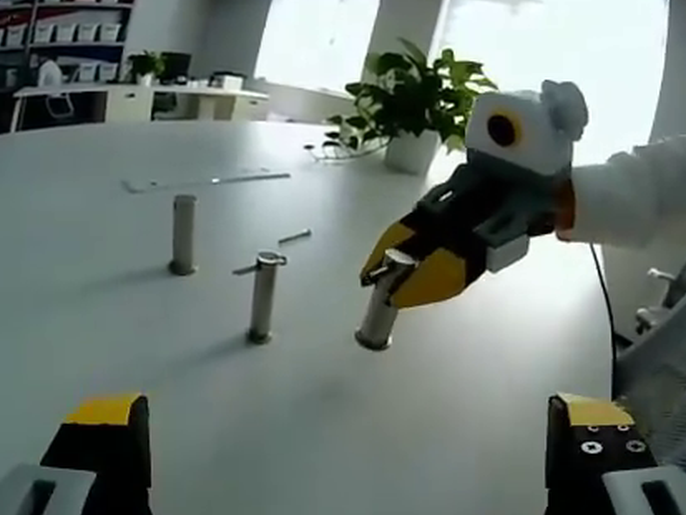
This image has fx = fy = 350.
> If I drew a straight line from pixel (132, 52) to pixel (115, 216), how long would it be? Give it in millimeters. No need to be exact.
5435
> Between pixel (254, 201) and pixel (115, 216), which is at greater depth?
pixel (254, 201)
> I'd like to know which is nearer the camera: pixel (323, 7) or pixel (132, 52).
pixel (323, 7)
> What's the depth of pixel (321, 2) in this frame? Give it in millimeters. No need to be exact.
3134
